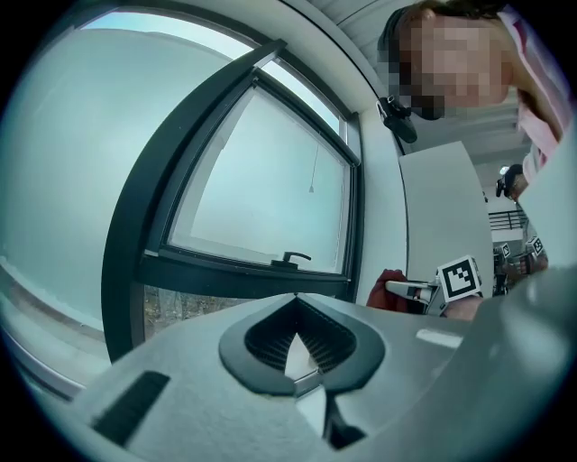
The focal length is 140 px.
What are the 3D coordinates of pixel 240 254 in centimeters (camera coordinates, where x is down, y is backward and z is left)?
(8.2, -43.5, 16.9)

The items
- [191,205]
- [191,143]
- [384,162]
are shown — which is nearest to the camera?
[191,143]

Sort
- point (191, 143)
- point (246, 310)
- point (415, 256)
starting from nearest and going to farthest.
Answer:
point (246, 310), point (191, 143), point (415, 256)

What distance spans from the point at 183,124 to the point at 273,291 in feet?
1.80

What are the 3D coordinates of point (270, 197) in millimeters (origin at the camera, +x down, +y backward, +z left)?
(-126, -519, 82)

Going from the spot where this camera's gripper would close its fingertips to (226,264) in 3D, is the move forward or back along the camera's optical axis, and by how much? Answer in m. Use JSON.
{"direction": "forward", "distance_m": 0.224}

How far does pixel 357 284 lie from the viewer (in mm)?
690

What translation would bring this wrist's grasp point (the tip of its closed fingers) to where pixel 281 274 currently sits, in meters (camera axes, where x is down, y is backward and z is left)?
(0.099, -0.333, 0.039)

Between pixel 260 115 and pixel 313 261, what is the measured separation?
2.373ft

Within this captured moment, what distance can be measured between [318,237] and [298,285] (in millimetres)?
275

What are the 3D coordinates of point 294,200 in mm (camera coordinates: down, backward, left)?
(-126, -593, -15)

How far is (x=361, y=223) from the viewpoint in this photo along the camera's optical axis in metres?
0.76

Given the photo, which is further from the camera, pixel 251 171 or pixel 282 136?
pixel 282 136

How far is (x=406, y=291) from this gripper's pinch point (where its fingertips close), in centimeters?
25.9

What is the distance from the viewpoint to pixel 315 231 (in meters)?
0.66

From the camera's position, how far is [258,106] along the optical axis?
495 mm

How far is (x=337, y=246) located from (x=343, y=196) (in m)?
0.33

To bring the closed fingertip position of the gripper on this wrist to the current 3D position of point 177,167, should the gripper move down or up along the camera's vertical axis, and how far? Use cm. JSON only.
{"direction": "up", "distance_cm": 20.5}

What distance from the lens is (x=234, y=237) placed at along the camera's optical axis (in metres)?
0.43

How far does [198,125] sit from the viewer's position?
0.28 meters

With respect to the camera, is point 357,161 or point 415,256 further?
point 357,161

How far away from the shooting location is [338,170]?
2.782ft

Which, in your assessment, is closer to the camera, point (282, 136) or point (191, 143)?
point (191, 143)

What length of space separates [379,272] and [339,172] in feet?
2.17

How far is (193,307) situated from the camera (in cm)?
32.4

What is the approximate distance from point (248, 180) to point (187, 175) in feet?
0.69

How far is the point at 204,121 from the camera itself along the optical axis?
291 mm
